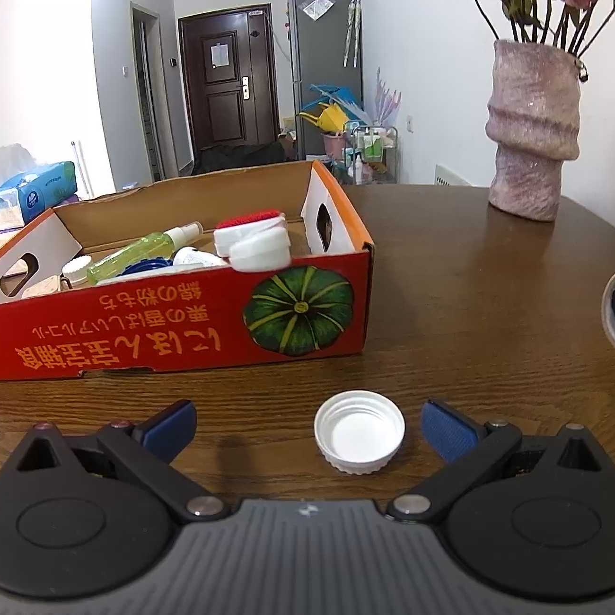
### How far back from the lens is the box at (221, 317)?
It's roughly 18.6 centimetres from the lens.

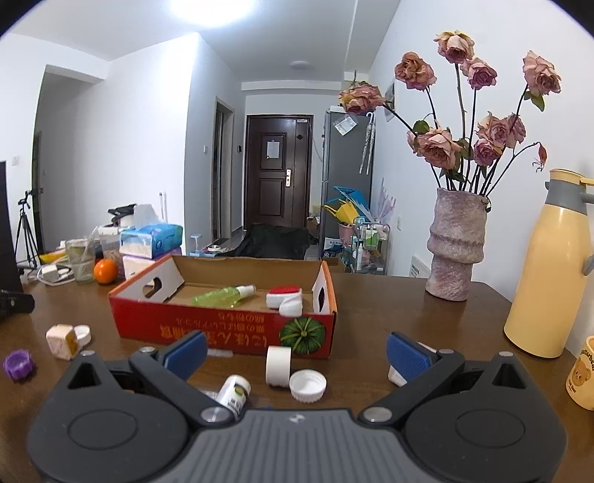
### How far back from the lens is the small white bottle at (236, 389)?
It's roughly 25.9 centimetres from the lens.

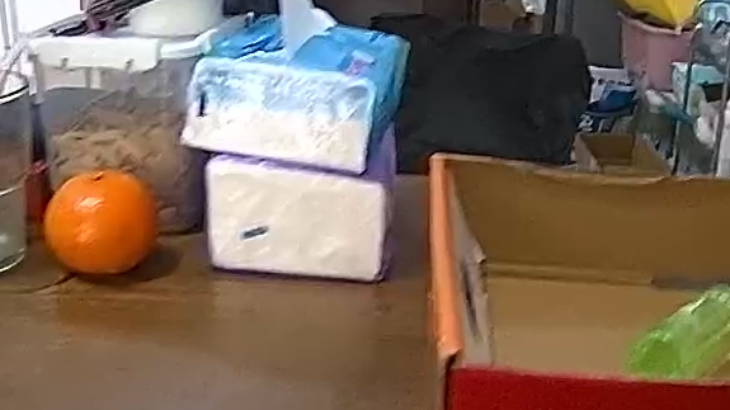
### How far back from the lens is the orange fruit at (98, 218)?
It's roughly 52.1 centimetres from the lens.

